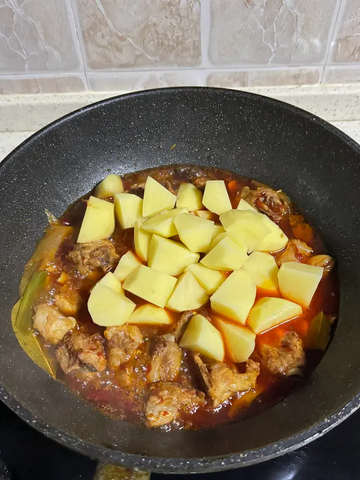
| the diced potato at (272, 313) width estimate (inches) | 1.1 |
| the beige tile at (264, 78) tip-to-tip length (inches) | 5.3 |
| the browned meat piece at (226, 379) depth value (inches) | 18.9 |
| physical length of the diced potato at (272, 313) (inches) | 1.9 |
